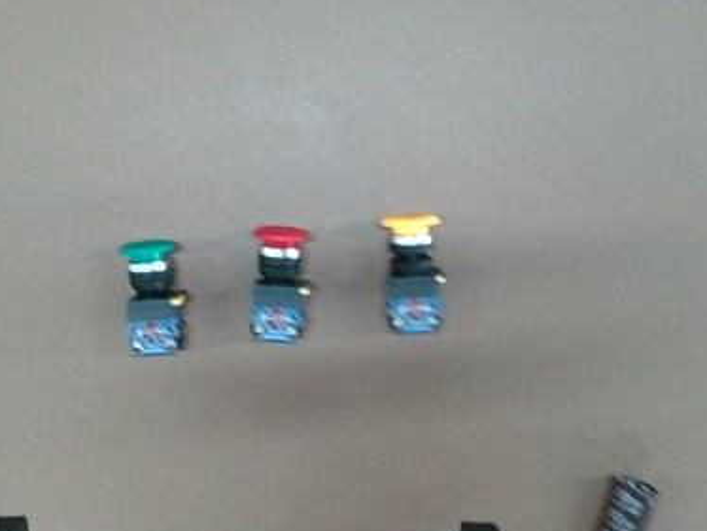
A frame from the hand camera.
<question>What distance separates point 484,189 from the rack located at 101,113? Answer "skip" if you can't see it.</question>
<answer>skip</answer>
<question>Along the viewing direction, how far away is point 411,348?</question>
<answer>53 centimetres</answer>
<question>What's the camera depth reading for point 138,271?</question>
<answer>49 centimetres</answer>
<question>Checking: how far is the green-capped button from my camera right now? Answer "skip" if you can't see it.</question>
<answer>50 centimetres</answer>
